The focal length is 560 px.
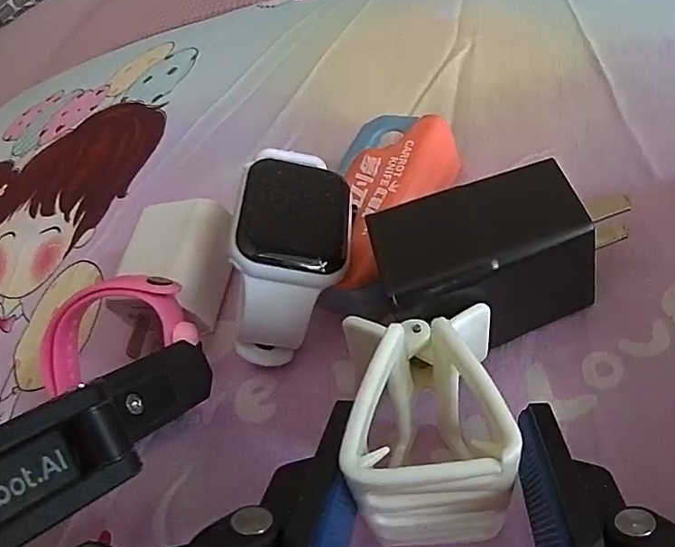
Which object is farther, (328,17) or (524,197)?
(328,17)

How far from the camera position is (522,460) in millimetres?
96

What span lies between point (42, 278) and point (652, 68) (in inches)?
11.73

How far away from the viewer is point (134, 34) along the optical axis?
0.480m

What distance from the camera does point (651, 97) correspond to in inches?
6.76

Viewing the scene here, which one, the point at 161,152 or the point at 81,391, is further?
the point at 161,152

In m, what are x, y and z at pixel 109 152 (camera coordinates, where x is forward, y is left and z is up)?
(0.300, 0.135, 0.069)

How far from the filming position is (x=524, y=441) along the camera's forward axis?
0.098m

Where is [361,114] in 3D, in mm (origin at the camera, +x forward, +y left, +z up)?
(228, -9, 67)

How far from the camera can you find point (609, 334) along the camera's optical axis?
133 mm

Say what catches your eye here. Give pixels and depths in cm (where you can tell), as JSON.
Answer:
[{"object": "black charger", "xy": [482, 241], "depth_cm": 12.2}, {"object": "pink watch", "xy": [103, 322]}, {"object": "white smartwatch", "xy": [292, 223], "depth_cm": 14.7}, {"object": "white clip", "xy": [428, 475], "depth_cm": 9.5}]

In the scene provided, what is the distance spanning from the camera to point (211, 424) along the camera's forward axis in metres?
0.169

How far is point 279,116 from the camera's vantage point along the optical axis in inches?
9.88

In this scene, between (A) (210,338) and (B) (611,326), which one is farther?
(A) (210,338)

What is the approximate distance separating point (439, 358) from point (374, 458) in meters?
0.026

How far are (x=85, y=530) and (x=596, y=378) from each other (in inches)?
6.67

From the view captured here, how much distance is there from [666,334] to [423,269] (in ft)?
0.221

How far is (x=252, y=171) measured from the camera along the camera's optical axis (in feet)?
0.522
